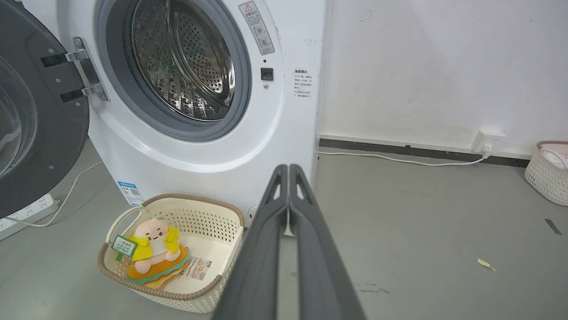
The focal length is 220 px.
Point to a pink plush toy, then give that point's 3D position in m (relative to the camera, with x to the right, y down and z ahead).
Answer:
(153, 240), at (-0.307, 0.198, 0.517)

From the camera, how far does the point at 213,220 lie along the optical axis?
616 mm

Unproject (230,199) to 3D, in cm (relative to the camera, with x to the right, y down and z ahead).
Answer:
(-14.1, 11.4, 59.1)

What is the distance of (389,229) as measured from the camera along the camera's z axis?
26.85 inches

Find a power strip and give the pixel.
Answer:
[22,216]

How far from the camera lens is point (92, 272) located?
1.921 ft

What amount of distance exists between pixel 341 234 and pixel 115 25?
765mm

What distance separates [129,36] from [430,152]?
112.1 cm

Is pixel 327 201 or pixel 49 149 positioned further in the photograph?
pixel 327 201

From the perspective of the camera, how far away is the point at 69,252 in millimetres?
633

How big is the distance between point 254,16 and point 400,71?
664 mm

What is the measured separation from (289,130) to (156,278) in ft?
1.551

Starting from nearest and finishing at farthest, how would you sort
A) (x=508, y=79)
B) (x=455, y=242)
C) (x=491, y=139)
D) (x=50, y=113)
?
(x=50, y=113), (x=455, y=242), (x=508, y=79), (x=491, y=139)

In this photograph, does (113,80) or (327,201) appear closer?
(113,80)

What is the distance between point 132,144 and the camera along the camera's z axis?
1.831 feet

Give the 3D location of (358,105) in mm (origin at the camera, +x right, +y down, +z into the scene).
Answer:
(316, -215, 901)

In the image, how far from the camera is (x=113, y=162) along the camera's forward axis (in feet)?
2.034

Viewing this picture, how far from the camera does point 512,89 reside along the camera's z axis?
0.739 meters

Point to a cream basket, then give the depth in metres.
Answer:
(222,214), 0.591 metres

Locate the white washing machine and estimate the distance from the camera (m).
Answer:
[200, 146], 0.531 m

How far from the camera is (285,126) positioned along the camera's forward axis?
42.5 cm
